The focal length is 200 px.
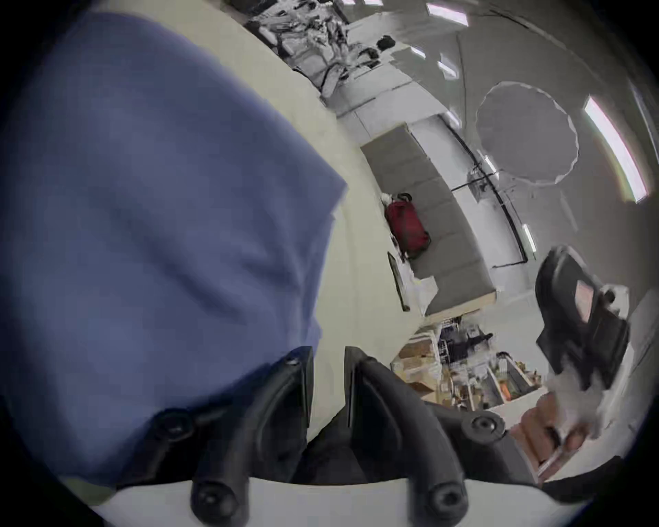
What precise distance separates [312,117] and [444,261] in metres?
0.782

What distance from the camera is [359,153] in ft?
3.151

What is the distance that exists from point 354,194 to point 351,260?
236 mm

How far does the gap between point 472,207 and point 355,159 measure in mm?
6281

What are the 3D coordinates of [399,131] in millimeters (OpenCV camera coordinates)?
(448, -852, 1018)

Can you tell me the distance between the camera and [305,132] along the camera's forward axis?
12.79 inches

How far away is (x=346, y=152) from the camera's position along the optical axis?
1.980 ft

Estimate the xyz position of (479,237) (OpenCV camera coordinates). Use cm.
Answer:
(453.5, -81.4, 475.5)

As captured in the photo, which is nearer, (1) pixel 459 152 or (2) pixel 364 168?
(2) pixel 364 168

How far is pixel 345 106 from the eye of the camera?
2.710 m

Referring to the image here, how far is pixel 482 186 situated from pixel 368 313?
23.634 feet

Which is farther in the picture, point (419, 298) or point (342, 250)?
point (419, 298)

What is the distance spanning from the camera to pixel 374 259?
0.390m

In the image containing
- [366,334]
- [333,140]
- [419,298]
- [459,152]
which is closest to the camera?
[366,334]

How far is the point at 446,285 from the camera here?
30.55 inches

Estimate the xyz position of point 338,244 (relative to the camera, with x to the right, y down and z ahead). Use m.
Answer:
(0.012, -0.028, 0.272)

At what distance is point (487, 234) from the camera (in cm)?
463.9

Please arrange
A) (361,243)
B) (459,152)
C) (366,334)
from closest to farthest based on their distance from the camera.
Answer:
(366,334), (361,243), (459,152)

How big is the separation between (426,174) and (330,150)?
28.96 inches

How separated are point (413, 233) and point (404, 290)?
34.7 centimetres

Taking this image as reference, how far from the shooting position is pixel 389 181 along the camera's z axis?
100.1 centimetres

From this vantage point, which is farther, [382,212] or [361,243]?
[382,212]

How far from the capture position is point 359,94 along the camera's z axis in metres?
2.588
